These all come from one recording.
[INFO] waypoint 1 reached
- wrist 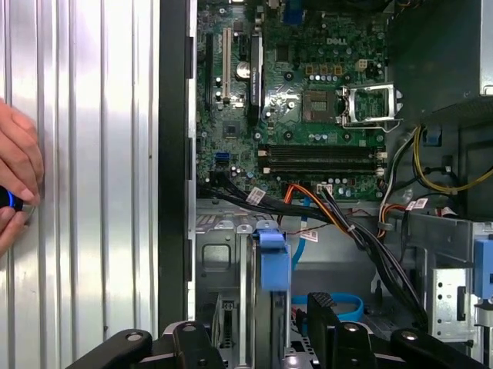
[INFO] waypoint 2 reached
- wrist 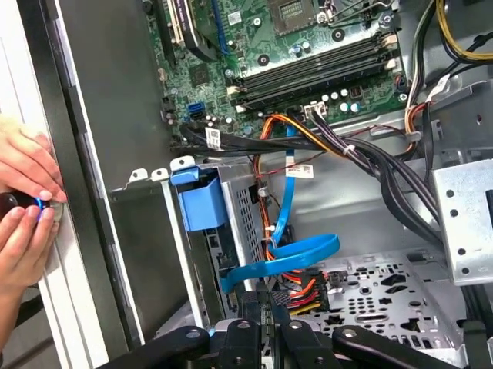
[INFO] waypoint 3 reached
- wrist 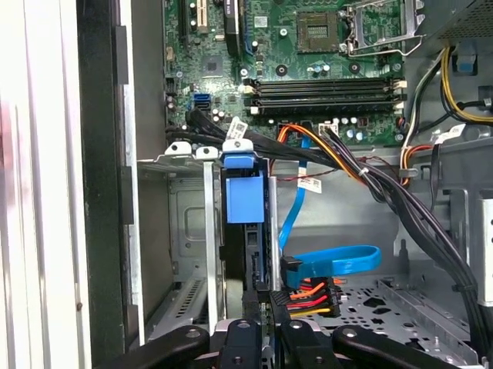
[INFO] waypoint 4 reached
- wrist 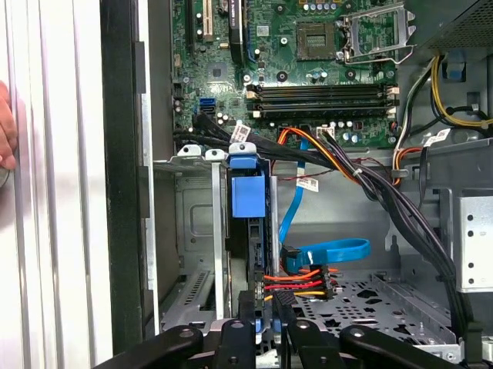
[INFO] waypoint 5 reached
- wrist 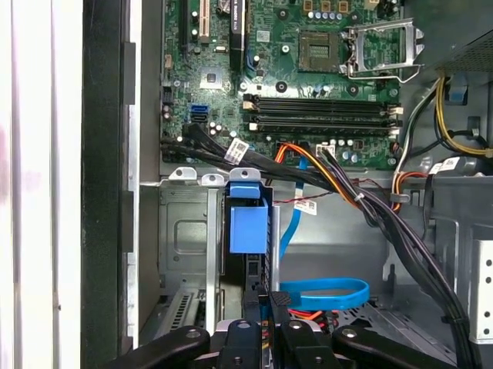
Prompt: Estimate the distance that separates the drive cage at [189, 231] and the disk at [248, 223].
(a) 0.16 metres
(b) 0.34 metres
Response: a

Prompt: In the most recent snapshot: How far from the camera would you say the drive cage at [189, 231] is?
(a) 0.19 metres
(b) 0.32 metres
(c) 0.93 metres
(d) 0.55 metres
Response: b

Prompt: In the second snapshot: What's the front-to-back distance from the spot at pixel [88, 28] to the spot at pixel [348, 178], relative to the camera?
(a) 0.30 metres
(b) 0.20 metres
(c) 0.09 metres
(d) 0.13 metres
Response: c

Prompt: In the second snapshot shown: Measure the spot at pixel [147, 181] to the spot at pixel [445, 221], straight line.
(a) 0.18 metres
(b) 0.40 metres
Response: a

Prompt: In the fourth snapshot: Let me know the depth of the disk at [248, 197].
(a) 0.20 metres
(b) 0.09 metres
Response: a

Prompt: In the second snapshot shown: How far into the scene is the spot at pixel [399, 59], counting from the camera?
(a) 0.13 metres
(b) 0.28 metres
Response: b

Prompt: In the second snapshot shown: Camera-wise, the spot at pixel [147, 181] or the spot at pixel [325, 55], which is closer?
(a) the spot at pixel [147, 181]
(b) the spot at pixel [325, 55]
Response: a

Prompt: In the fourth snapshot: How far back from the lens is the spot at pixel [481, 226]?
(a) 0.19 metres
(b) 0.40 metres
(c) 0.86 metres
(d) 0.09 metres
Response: a

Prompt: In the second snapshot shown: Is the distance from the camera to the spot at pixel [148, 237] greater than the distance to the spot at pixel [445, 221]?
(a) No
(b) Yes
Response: b

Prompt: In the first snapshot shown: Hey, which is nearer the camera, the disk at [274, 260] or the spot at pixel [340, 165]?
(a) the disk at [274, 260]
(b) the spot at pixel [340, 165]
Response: a

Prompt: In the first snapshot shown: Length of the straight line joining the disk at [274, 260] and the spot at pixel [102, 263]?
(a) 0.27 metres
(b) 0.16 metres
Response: a

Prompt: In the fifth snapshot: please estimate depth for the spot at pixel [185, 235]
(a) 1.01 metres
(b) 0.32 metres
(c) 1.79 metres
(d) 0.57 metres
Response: b

